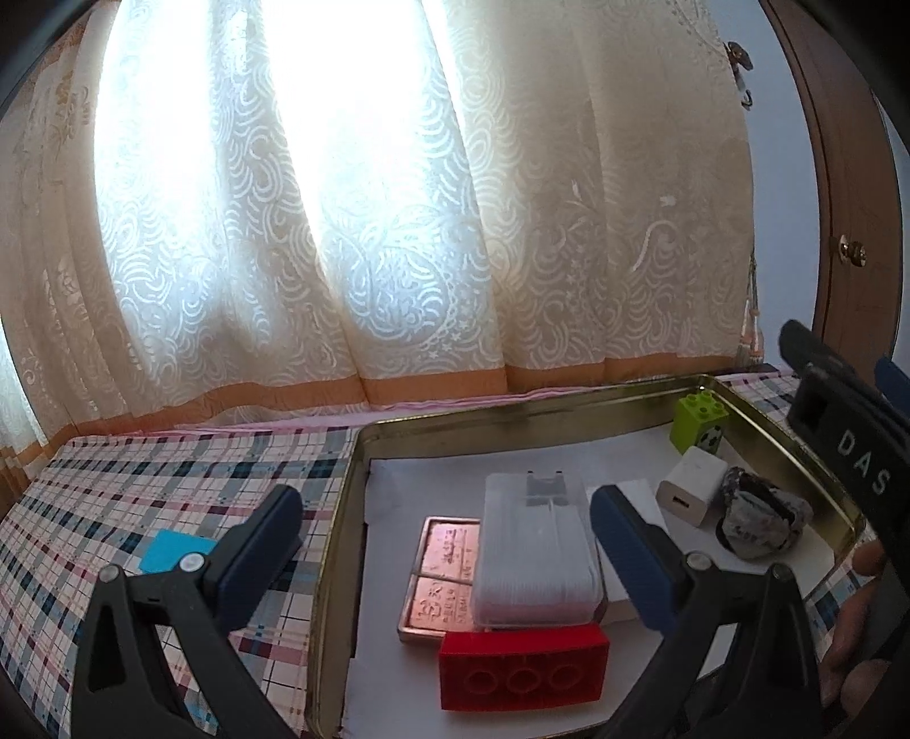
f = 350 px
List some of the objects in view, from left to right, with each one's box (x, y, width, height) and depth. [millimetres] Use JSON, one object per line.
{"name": "gold metal tray", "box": [304, 376, 559, 363], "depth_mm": 242}
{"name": "red toy brick", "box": [439, 624, 170, 88], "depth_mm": 93}
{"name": "clear plastic case", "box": [471, 472, 132, 156], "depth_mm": 130}
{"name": "white box", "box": [586, 479, 81, 147], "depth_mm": 117}
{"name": "white power adapter", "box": [656, 446, 73, 81], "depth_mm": 162}
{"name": "green toy brick", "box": [670, 391, 59, 63], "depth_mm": 194}

